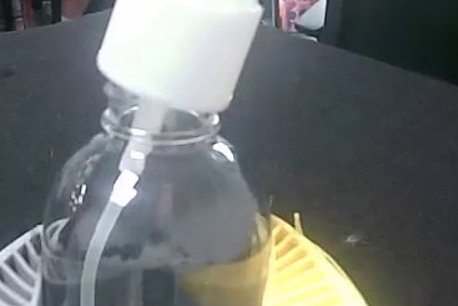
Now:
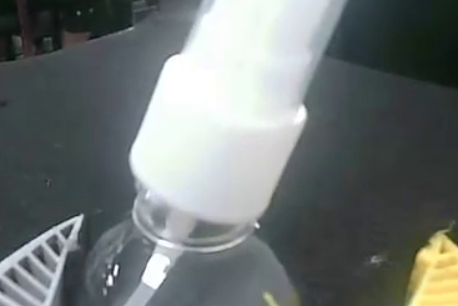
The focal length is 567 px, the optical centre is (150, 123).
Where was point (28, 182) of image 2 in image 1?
[32, 151]
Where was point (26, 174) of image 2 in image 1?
[31, 143]
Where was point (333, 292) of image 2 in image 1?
hidden
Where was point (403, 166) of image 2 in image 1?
[385, 154]
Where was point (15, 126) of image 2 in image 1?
[20, 96]
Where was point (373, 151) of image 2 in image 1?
[358, 138]
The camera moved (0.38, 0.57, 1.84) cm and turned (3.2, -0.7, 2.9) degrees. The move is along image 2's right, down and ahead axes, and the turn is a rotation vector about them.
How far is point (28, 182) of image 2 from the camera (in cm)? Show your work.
Same point in image 1: (32, 151)
Lens distortion: small
Without the rotation = (32, 151) rotated by (-3.2, 0.7, -2.9) degrees = (41, 189)
Parallax in x = 41 − 28 = 13 px
Pixels from centre = 41 − 150 = -109 px
Depth = (focal length × move right − pixels from centre × move ahead) / parallax = (567 × 0.38 − (-109) × 1.84) / 13 = (215.46 − (-200.56)) / 13 = 416.02 / 13 = 32.0 cm
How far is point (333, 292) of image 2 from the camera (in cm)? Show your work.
Same point in image 1: hidden, so can't triangulate
Depth ≈ 23.6 cm
